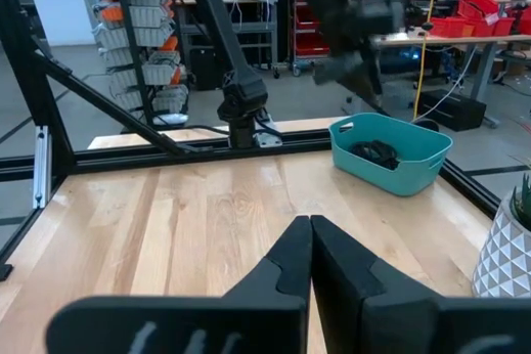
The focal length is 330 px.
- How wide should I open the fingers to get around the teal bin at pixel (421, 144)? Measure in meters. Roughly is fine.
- 0.20 meters, roughly.
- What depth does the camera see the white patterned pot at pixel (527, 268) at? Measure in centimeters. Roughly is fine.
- Around 30 centimeters.
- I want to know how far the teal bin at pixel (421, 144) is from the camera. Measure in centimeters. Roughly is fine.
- Depth: 62 centimeters.
